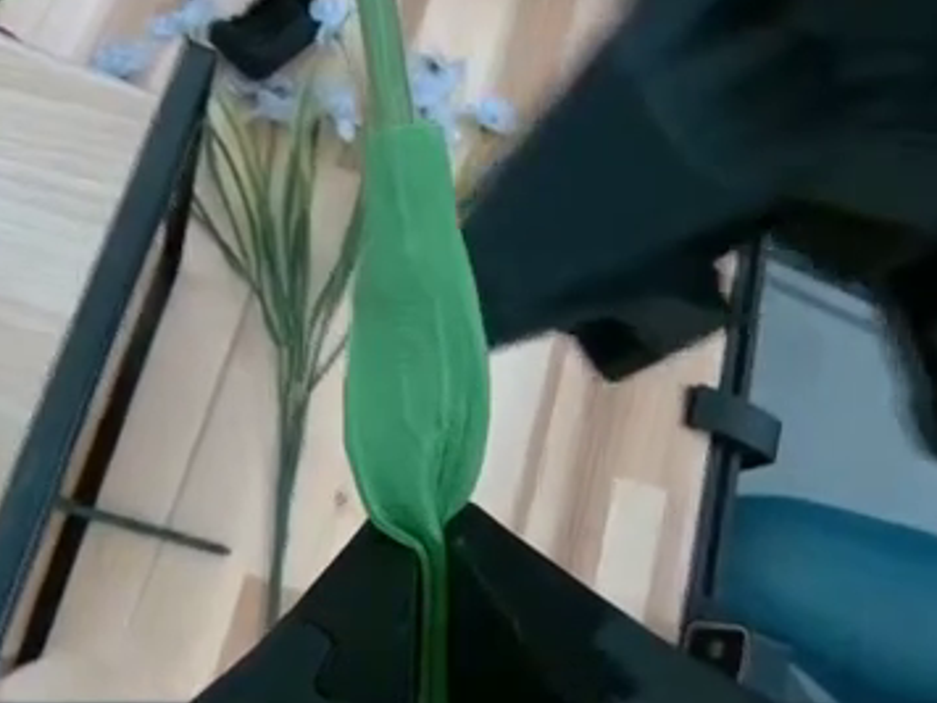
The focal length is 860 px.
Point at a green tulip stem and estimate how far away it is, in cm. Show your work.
Location: (414, 364)
Endpoints: (346, 387), (488, 387)
Apparent size = 488 - 346 = 142 px
Real size ~ 1.6 cm
Depth = focal length * real size / apparent size = 860 * 1.6 / 142 = 9.7 cm
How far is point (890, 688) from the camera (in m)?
0.768
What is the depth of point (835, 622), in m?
0.773
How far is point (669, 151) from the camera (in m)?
0.114
